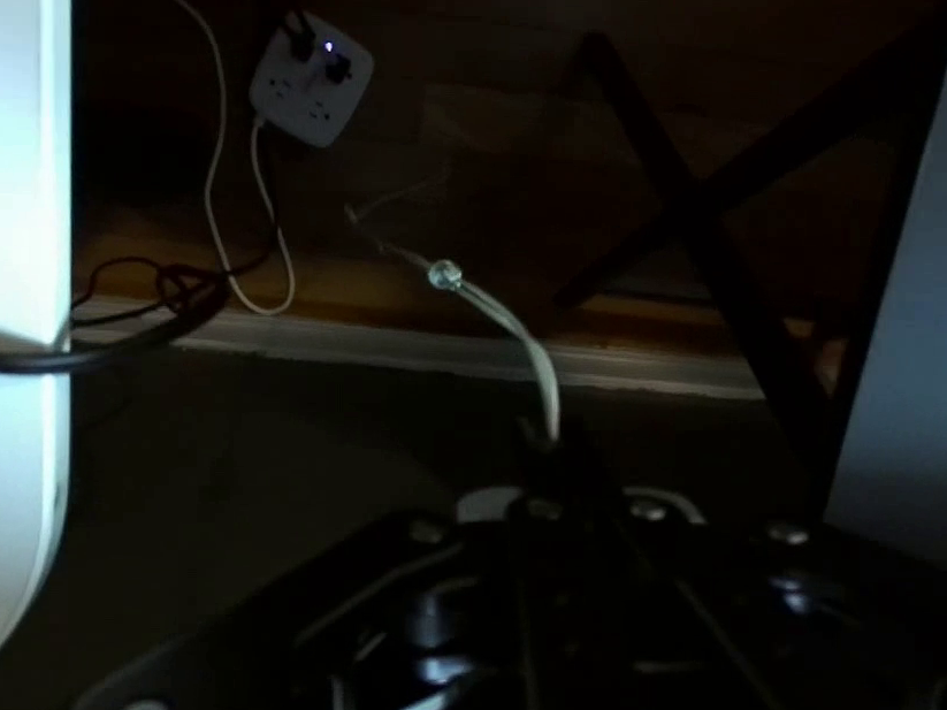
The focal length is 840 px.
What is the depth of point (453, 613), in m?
0.12
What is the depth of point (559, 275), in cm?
95.0
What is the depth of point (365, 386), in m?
0.77
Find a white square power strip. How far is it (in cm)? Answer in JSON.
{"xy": [306, 104], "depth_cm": 84.5}
